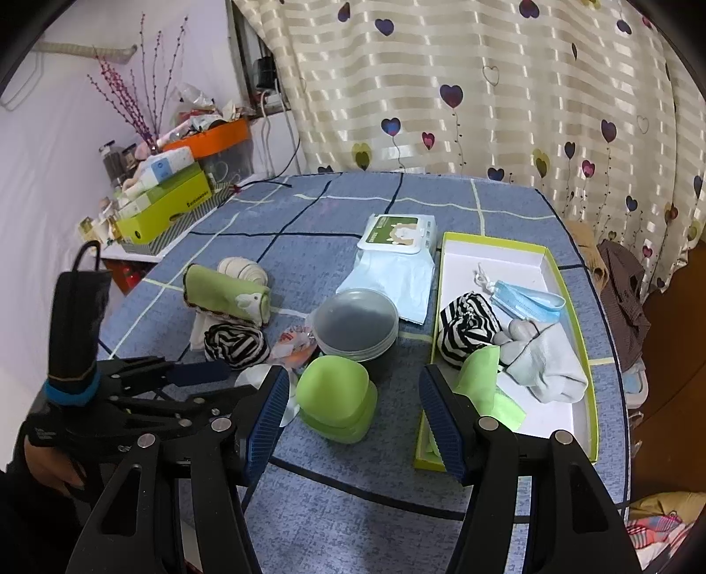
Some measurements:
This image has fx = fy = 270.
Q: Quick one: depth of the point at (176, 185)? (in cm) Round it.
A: 57 cm
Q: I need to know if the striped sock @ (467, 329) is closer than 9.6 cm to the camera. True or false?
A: False
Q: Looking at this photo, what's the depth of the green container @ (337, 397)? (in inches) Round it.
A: 7 in
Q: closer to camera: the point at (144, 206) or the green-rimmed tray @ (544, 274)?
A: The green-rimmed tray @ (544, 274)
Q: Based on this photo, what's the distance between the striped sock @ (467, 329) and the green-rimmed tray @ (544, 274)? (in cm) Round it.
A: 19 cm
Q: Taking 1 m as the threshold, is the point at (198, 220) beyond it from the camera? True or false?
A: False
